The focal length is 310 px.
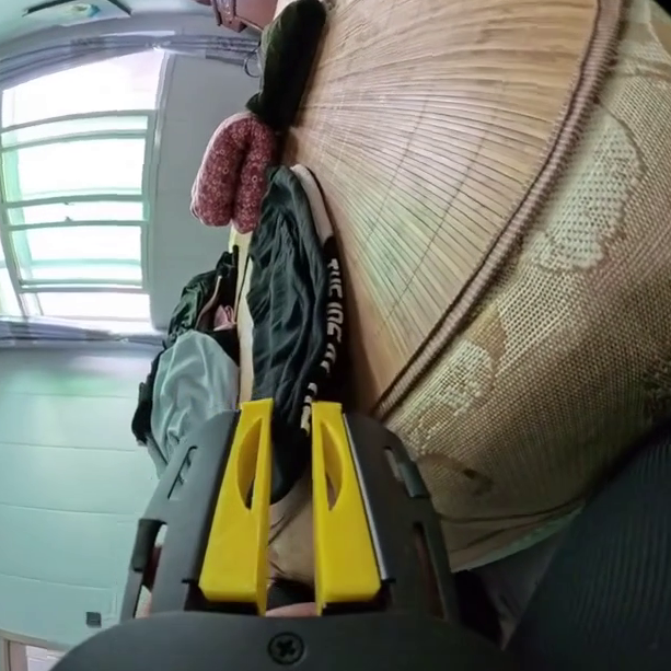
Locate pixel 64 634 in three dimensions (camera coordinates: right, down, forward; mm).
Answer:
(-1773, 1849, 774)

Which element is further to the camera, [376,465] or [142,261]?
[142,261]

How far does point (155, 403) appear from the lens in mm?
983

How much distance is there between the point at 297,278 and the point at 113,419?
274.2cm

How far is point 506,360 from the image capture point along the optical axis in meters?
0.11

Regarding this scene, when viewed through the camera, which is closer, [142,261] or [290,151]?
[290,151]

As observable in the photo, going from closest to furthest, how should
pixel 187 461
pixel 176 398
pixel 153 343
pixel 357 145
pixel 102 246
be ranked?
pixel 187 461 → pixel 357 145 → pixel 176 398 → pixel 102 246 → pixel 153 343

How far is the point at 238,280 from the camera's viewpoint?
1091 millimetres

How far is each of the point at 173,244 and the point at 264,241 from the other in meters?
2.20

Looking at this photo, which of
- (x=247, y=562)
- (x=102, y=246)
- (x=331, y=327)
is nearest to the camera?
(x=247, y=562)

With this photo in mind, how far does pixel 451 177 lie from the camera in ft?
0.47

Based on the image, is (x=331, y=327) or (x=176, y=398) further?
(x=176, y=398)

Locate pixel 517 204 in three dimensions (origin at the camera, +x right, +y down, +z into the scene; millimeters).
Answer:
(70, -53, 105)

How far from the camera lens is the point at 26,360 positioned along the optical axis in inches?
81.67

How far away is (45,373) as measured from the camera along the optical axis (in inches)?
82.49

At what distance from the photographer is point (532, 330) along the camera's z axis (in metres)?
0.10

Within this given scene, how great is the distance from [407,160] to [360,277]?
0.09m

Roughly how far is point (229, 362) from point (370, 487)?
835mm

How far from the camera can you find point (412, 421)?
148mm

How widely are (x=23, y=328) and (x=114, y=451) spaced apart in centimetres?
173.2

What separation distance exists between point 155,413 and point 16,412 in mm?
2303

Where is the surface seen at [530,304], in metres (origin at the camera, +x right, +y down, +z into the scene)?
(0.070, -0.014, 0.102)

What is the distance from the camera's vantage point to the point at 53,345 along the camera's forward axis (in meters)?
2.27
